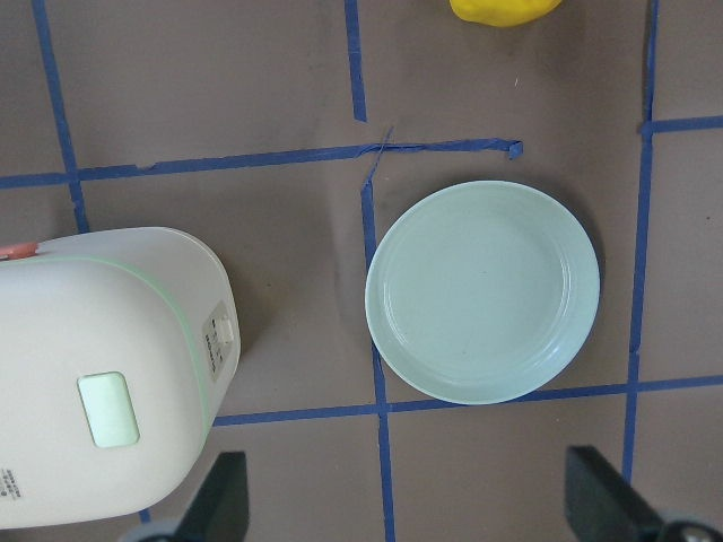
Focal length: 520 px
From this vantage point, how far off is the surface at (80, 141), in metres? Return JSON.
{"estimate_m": 0.430}
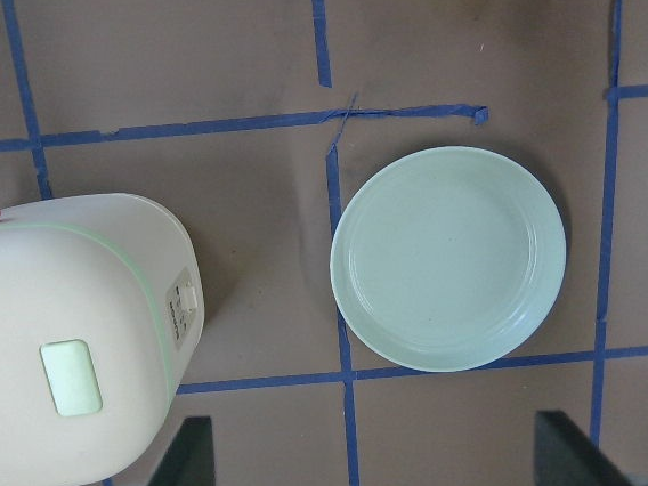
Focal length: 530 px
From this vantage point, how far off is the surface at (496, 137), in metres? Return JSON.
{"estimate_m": 0.441}
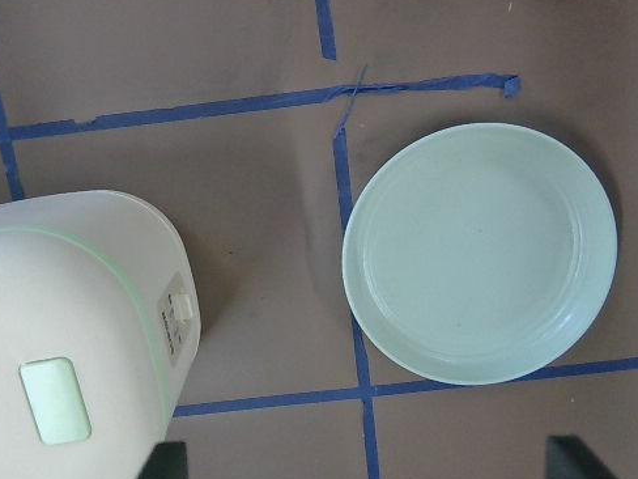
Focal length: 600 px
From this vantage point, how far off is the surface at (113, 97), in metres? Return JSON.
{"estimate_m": 0.436}
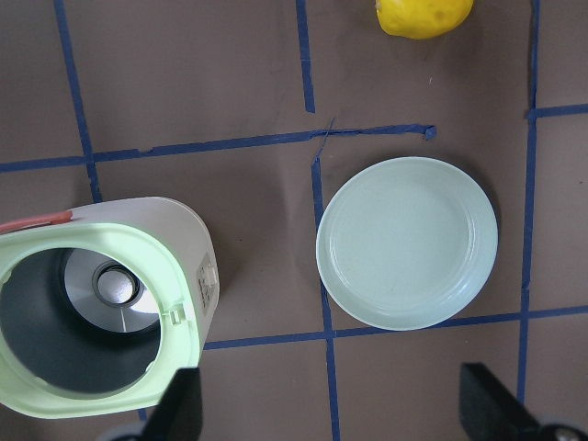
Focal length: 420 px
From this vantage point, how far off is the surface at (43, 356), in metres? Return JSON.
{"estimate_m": 0.380}
